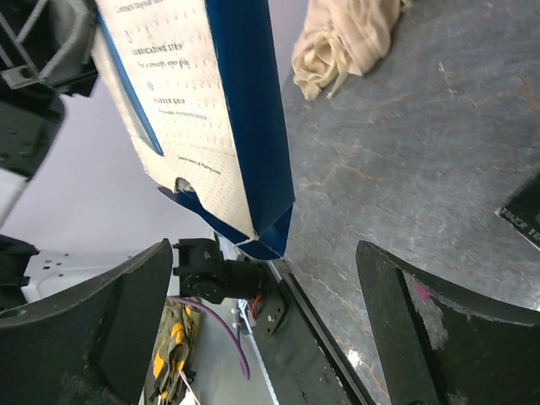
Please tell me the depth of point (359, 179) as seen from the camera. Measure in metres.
0.410 metres
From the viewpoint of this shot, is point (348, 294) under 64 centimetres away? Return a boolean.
true
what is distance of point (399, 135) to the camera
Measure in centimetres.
36.9 centimetres
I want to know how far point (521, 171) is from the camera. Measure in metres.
0.253 metres
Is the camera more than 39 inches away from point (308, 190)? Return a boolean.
false
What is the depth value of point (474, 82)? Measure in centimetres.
30.3 centimetres
